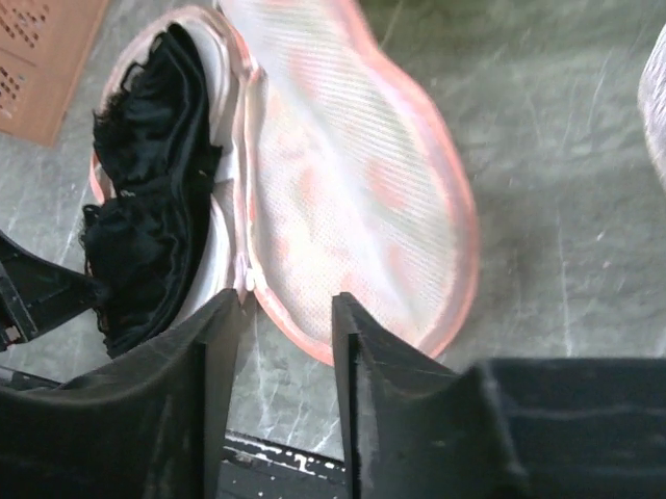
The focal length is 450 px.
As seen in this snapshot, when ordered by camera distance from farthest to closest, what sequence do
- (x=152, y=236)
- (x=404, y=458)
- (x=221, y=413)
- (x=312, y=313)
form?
(x=152, y=236) → (x=312, y=313) → (x=221, y=413) → (x=404, y=458)

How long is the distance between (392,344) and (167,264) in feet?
0.94

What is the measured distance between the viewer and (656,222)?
23.4 centimetres

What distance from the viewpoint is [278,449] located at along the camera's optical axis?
31.4 cm

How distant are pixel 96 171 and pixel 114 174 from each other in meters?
0.09

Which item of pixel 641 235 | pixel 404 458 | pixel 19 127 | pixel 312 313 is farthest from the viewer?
pixel 19 127

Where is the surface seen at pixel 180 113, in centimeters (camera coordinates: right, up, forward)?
(-13.1, 11.6, 37.6)

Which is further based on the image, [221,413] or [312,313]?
[312,313]

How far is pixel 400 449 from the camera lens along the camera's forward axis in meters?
0.05

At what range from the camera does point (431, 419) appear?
4.7 cm

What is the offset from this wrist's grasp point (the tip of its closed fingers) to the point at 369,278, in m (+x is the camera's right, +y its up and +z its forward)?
(0.040, -0.001, 0.152)

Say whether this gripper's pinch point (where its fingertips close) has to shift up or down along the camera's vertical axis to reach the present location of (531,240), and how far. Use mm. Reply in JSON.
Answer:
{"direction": "up", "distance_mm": 23}

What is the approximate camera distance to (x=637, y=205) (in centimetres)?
23.8

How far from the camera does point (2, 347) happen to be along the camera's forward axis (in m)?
0.31

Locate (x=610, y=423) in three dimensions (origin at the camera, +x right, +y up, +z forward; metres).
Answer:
(0.019, -0.012, 0.033)

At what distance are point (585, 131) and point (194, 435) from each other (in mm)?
255

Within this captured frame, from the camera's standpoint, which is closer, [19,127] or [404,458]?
[404,458]

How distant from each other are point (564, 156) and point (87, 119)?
1.566 ft

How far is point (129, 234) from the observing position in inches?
14.42

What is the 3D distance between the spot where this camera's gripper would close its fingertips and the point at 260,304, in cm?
19.4

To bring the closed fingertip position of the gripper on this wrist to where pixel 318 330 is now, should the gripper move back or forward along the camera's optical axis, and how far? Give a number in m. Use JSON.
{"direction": "forward", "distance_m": 0.165}

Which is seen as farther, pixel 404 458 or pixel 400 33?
pixel 400 33

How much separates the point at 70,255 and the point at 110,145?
0.15m

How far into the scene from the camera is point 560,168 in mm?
257

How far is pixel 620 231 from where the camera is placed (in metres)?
0.24

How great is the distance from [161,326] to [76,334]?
0.18 meters

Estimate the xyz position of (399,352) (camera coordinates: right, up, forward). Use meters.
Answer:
(0.013, -0.021, 0.092)
